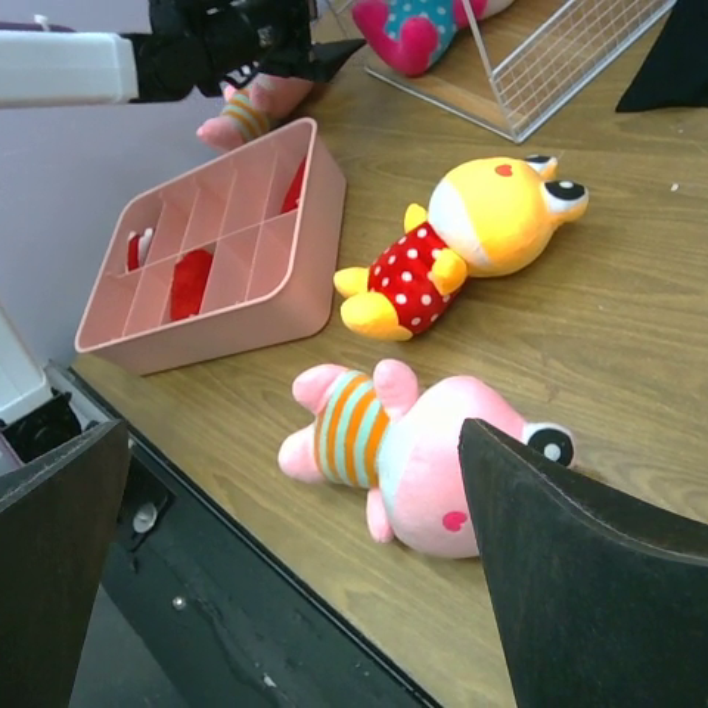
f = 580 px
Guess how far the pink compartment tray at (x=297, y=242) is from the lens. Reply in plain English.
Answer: 52.3 cm or so.
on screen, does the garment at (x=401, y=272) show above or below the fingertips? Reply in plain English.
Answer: In the 2D image, the garment at (x=401, y=272) is above the fingertips.
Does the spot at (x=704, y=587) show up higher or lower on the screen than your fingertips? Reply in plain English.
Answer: In the photo, the spot at (x=704, y=587) appears lower than the fingertips.
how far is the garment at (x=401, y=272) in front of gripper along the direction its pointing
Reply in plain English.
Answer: Estimated 26.7 cm.
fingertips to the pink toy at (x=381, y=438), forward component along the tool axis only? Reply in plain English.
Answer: Roughly 13.0 cm ahead of the tips.
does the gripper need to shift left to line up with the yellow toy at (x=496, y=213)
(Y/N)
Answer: N
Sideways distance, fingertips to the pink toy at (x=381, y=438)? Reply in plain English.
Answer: My estimate is 5.2 cm to the right.
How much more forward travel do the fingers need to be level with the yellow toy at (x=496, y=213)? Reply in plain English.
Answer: That'd be 26.6 cm.
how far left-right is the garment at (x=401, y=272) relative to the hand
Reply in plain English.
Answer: Close to 7.7 cm to the right.
